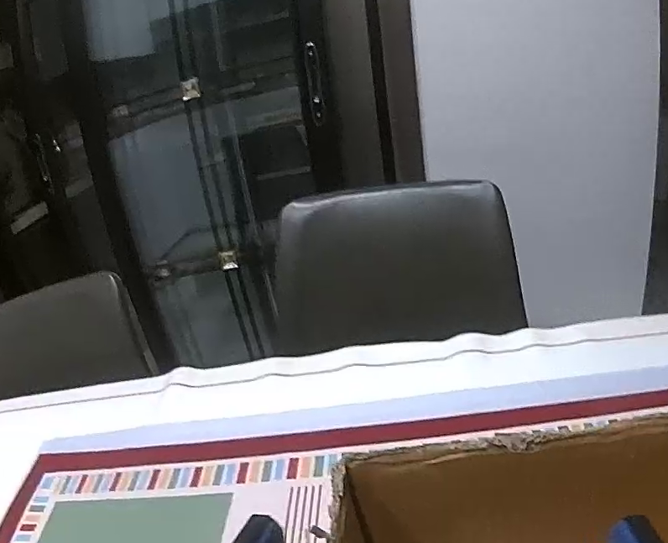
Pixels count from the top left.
1. From the camera's point of view, is the surface at (398, 237) or the surface at (642, 252) farther away?
surface at (642, 252)
2. whats closer to the camera the surface at (177, 325) or the surface at (516, 309)
surface at (516, 309)
3. Which has the larger depth value, the surface at (536, 164) or the surface at (273, 223)?
surface at (273, 223)
4. Determine the distance from the surface at (516, 309) to the surface at (273, 223). Use centimeters. Leave out the unit.
85.8
